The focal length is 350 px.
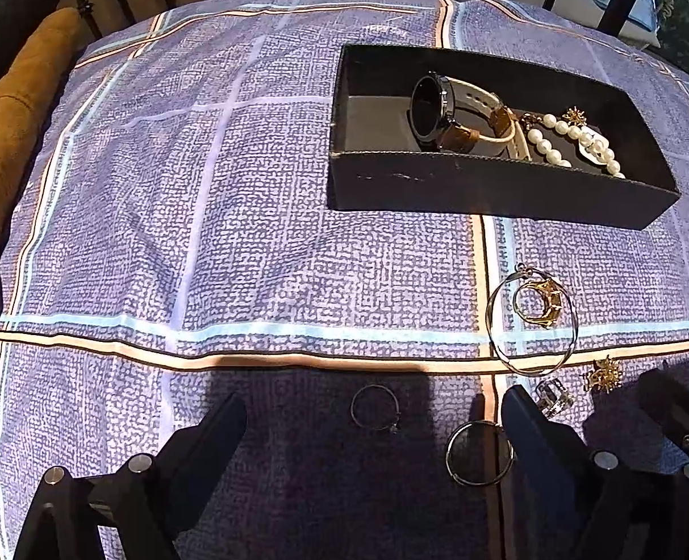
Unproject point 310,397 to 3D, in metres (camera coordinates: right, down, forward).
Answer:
(-0.014, 0.048, 0.135)

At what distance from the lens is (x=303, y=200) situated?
0.578 feet

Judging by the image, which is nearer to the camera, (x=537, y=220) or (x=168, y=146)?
(x=537, y=220)

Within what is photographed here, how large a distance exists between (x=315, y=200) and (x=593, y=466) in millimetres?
164

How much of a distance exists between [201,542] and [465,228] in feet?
0.633

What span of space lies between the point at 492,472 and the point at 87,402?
19.1 centimetres

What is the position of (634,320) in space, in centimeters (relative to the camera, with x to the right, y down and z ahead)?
(15.7, 2.1, 14.0)

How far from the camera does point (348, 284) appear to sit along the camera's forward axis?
0.508 feet

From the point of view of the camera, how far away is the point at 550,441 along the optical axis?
7.3cm

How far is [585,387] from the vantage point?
131 mm

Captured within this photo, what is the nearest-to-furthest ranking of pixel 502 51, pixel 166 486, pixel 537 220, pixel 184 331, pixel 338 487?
pixel 166 486, pixel 338 487, pixel 184 331, pixel 537 220, pixel 502 51

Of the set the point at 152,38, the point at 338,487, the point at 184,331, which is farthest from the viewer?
the point at 152,38

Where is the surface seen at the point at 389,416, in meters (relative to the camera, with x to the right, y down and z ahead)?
(0.018, 0.055, 0.133)

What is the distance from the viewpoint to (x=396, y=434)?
13.0 cm

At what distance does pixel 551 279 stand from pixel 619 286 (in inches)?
1.87

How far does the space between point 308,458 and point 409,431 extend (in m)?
0.042

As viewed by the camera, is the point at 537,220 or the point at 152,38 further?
the point at 152,38

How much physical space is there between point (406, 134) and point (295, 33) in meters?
0.146

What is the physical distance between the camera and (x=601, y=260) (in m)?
0.156

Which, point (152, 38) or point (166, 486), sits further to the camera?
point (152, 38)

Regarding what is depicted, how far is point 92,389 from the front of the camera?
0.434ft

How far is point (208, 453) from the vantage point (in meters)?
0.082

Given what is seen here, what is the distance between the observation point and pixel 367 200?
0.164m
